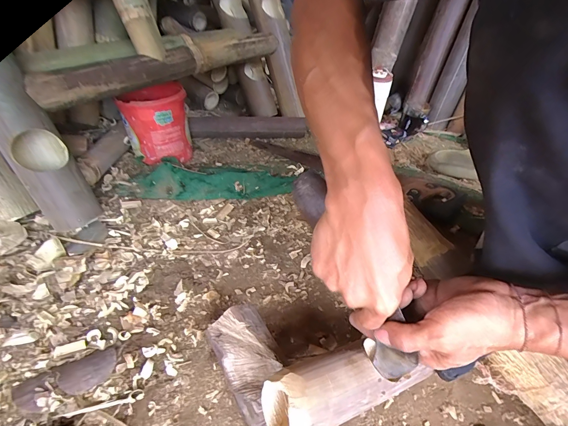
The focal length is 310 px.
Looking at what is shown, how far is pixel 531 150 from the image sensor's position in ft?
0.631

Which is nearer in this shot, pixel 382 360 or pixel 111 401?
pixel 382 360

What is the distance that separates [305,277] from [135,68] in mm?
484

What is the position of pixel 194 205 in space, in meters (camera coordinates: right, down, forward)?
(-0.179, -0.014, 0.613)

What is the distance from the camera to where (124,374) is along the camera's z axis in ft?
1.228

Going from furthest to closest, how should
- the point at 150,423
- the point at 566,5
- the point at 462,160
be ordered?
the point at 462,160
the point at 150,423
the point at 566,5

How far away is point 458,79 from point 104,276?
100.1 cm

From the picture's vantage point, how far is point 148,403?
356 millimetres

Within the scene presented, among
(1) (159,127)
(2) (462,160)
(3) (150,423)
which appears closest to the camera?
(3) (150,423)

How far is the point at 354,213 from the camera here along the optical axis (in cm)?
23.7

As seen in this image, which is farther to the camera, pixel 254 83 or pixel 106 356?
pixel 254 83

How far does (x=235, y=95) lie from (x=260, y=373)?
2.782 feet

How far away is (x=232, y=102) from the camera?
0.977 metres

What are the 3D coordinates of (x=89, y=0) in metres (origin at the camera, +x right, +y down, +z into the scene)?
(-0.378, -0.414, 0.594)

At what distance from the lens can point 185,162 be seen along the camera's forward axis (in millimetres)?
712

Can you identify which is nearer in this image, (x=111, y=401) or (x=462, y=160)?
(x=111, y=401)

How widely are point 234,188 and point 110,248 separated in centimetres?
25.2

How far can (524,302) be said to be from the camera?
236mm

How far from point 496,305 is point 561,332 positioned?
1.58 inches

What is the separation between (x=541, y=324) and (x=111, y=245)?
0.562m

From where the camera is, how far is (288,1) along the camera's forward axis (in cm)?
137.6

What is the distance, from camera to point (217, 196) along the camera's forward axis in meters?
0.623

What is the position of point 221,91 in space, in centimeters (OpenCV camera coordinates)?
(-19.2, -37.3, 93.3)
